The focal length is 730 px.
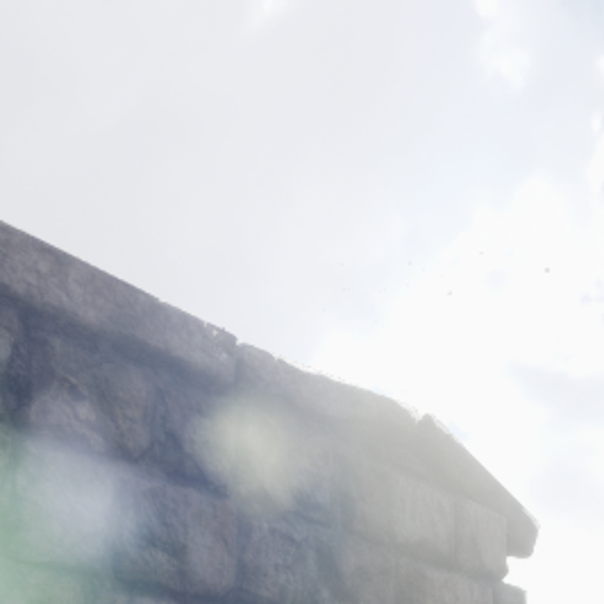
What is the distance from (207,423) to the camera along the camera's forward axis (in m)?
2.80

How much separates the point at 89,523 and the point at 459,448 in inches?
90.1

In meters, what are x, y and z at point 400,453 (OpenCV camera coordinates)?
(0.48, 0.77, 3.68)

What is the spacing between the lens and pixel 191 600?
2.45 m

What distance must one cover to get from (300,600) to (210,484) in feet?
2.12

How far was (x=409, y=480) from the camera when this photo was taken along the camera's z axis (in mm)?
3616

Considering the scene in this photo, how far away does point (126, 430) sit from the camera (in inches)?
98.6

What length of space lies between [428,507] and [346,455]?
1.98 feet

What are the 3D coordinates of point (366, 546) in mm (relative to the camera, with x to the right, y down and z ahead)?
(299, 1118, 3258)

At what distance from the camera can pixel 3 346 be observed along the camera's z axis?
7.43 ft

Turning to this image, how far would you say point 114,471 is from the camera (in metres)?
2.41

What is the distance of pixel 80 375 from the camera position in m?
2.44

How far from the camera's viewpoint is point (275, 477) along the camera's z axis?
298 centimetres

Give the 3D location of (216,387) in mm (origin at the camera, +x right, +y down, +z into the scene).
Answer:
(-344, 346, 2903)

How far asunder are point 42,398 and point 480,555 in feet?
8.37

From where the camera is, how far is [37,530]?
2112mm
